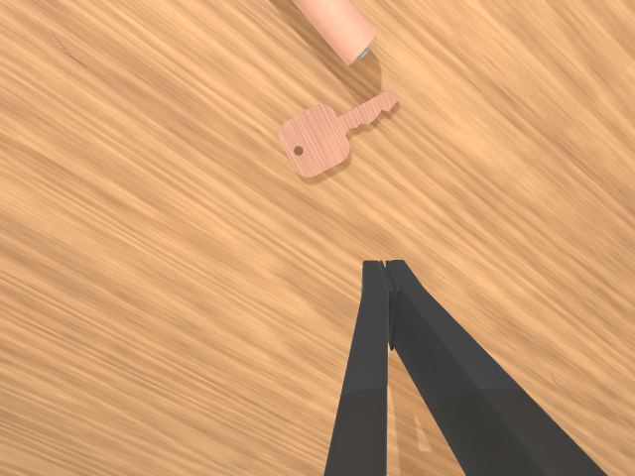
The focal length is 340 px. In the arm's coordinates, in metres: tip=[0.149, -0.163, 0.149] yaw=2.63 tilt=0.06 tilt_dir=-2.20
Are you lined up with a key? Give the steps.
Key: pixel (327, 133)
Going straight down, the gripper lands at: (361, 233)
Error right in the picture ≈ -0.017 m
Error up in the picture ≈ 0.046 m
Picture right, in the arm's axes = (cos(yaw), sin(yaw)) = (cos(2.63), sin(2.63)) = (-0.872, 0.490)
Picture up, in the arm's axes = (-sin(yaw), cos(yaw)) = (-0.490, -0.872)
Move = error right × picture right + error up × picture up = -0.017 × (-0.872, 0.490) + 0.046 × (-0.490, -0.872) = (-0.008, -0.048) m
Goal = tip + move = (0.149, -0.163) + (-0.008, -0.048) = (0.141, -0.211) m
Distance to move = √((-0.008)² + (-0.048)²) = 0.049 m
Lined up (within 0.02 m)? 0.049 ≥ 0.02, so no
